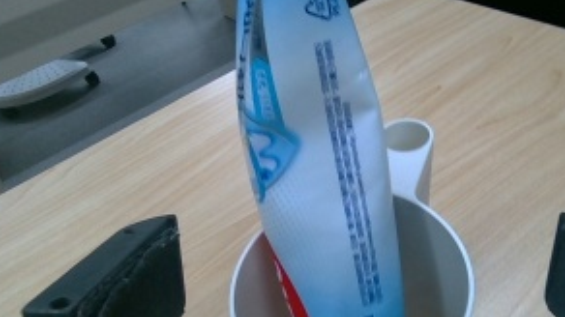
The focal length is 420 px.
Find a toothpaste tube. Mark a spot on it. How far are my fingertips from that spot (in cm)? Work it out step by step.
Where the fingertips would meet: at (355, 236), depth ≈ 11.4 cm
Toothpaste tube: at (306, 93), depth ≈ 11.2 cm
Forward = object depth − fingertip depth = 11.2 − 11.4 = -0.2 cm
Right of the fingertips ≈ -1.3 cm
Down from the fingertips ≈ -3.8 cm
Distance = √(forward² + right² + down²) = √((-0.2)² + (-1.3)² + (-3.8)²) = 4.0 cm
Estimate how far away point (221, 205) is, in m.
0.301
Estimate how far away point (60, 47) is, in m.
1.211
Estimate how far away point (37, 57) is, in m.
1.188
